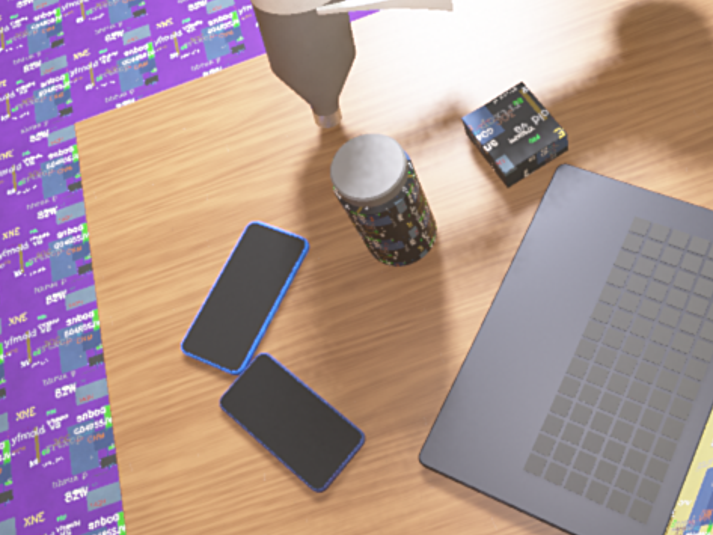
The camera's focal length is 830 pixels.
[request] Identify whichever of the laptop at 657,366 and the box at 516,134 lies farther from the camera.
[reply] box
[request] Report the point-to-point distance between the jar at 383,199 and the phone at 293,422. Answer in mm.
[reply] 230
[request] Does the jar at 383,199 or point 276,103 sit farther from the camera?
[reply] point 276,103
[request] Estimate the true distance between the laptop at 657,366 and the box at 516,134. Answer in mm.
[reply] 269
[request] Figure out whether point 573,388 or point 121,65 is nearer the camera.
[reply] point 573,388
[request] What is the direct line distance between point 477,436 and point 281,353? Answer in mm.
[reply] 216
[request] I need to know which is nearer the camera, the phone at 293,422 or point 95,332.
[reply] phone at 293,422
